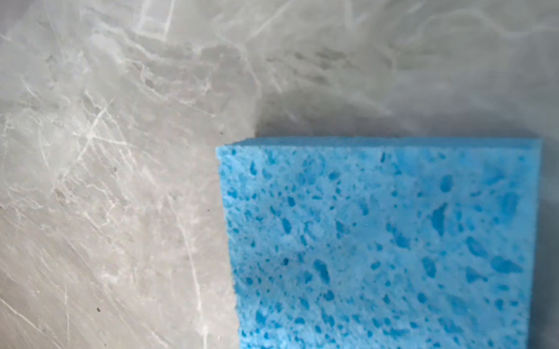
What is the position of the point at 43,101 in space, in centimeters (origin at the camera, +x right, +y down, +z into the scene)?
(-10.3, -3.0, 19.3)

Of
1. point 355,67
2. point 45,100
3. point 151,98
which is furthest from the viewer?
point 45,100

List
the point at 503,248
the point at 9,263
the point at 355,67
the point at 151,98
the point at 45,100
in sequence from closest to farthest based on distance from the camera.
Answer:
the point at 503,248 < the point at 355,67 < the point at 151,98 < the point at 45,100 < the point at 9,263

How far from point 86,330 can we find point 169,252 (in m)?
0.09

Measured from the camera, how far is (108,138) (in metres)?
0.17

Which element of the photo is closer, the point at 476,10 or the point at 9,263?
the point at 476,10

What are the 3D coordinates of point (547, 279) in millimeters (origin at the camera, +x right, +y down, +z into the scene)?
(61, 22, 83)

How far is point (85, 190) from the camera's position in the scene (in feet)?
0.61

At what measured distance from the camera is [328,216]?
96 mm

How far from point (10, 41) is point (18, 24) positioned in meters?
0.01

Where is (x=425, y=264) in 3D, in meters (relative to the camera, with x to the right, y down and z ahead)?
(0.032, 0.019, 0.084)

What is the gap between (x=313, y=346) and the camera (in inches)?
4.11

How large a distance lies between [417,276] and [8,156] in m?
0.22

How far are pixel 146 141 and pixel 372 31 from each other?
0.10 meters

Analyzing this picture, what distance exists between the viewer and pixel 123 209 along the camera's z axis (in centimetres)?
17.3

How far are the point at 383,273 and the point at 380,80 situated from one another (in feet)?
0.14

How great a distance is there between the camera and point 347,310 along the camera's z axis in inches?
3.80

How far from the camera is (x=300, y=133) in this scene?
0.378 ft

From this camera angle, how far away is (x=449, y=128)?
0.09m

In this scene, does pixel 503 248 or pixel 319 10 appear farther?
pixel 319 10

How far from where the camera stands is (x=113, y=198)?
0.576 feet

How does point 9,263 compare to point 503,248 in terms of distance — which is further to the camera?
point 9,263

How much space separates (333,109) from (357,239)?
0.04 meters
